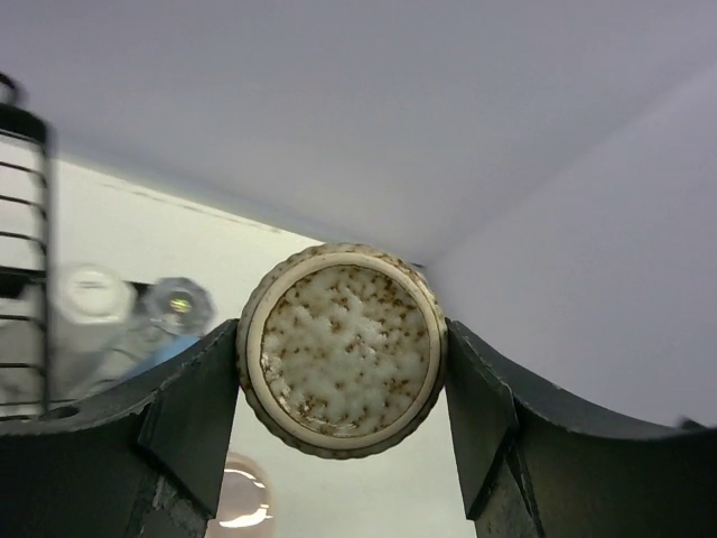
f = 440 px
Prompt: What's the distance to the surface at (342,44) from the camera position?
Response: Approx. 55 cm.

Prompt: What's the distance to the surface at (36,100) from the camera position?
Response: Approx. 50 cm.

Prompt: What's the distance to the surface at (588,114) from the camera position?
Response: Approx. 80 cm.

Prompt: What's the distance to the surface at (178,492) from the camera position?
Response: Approx. 9 cm.

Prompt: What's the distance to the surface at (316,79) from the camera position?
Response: Approx. 58 cm.

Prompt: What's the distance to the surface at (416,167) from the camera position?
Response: Approx. 79 cm.

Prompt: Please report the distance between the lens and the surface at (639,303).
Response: Approx. 80 cm.

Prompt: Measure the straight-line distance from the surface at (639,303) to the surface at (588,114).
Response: Approx. 36 cm.

